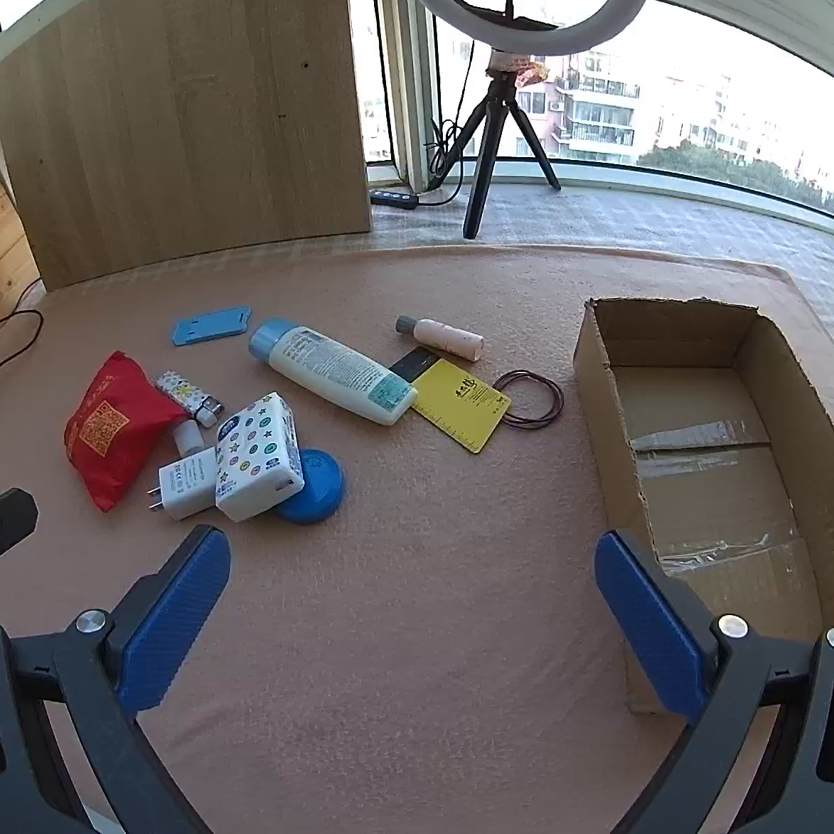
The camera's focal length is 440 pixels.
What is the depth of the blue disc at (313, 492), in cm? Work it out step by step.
True size ≈ 4.9 cm
Edges: (299, 525), (330, 455)
Size in the image = √((330 - 299)² + (525 - 455)²) = 77 px
Depth = focal length × true size / size in the image = 440 × 4.9 / 77 = 28.0 cm
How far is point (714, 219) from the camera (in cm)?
48.9
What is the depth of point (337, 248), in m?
0.463
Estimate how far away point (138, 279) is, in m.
0.482
